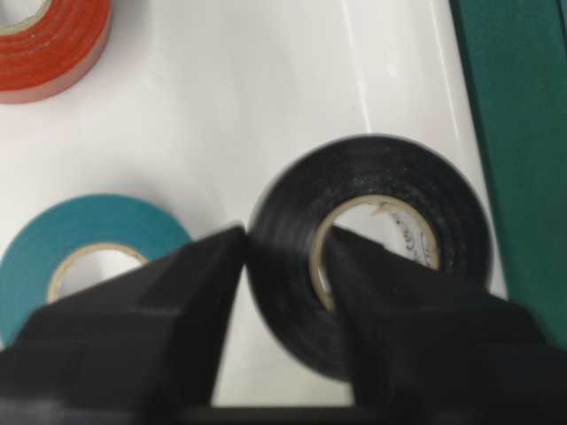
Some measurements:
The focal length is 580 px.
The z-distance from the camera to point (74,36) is 19.5 cm.
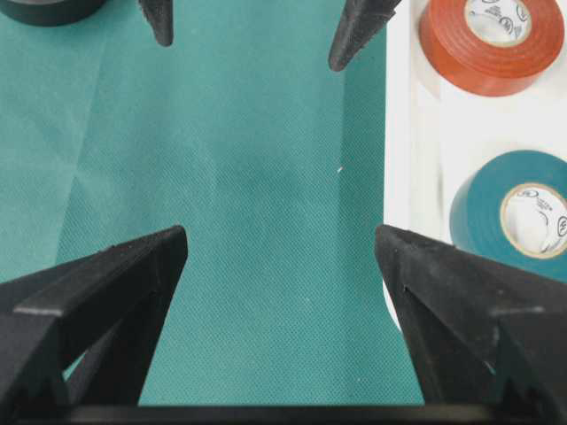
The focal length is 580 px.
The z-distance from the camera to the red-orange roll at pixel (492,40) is 31.7 cm.
